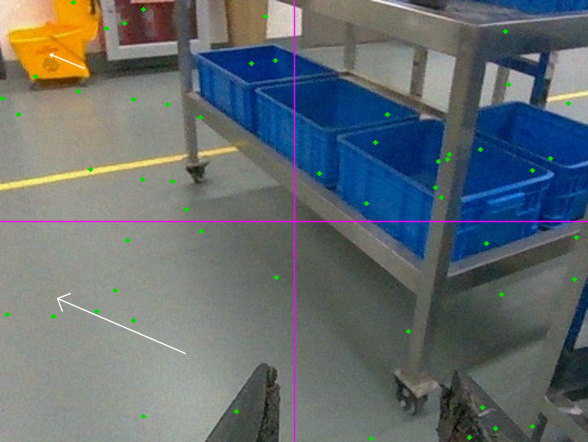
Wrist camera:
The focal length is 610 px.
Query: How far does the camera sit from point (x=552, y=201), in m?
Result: 1.44
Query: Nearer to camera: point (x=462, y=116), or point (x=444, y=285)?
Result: point (x=462, y=116)
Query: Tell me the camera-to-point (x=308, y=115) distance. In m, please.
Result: 2.05
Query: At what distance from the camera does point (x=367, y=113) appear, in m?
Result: 1.96
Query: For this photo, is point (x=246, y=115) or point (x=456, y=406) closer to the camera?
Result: point (x=456, y=406)
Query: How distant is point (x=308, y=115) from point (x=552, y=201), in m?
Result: 0.88
